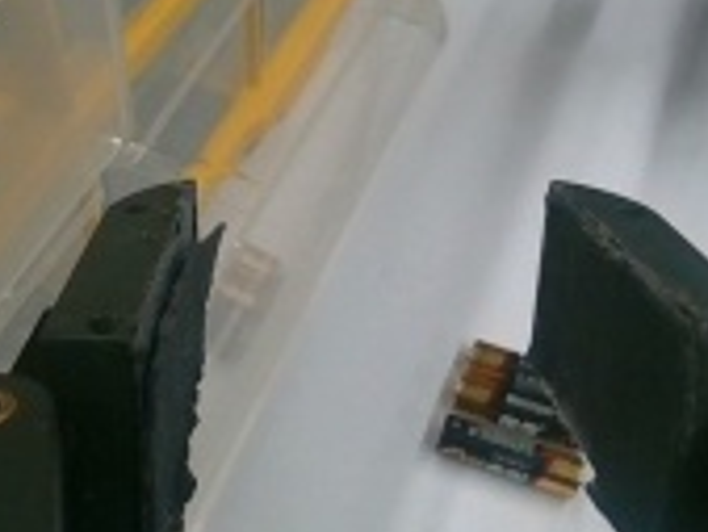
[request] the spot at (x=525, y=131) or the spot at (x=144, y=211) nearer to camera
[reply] spot at (x=144, y=211)
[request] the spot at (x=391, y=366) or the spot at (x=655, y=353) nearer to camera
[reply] spot at (x=655, y=353)
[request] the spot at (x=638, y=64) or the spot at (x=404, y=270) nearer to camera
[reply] spot at (x=404, y=270)
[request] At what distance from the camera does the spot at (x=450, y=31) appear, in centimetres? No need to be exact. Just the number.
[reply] 47
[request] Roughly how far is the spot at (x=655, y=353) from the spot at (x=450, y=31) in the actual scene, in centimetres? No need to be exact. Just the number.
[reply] 41
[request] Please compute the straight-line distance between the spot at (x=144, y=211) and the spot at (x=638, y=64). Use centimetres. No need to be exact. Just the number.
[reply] 41
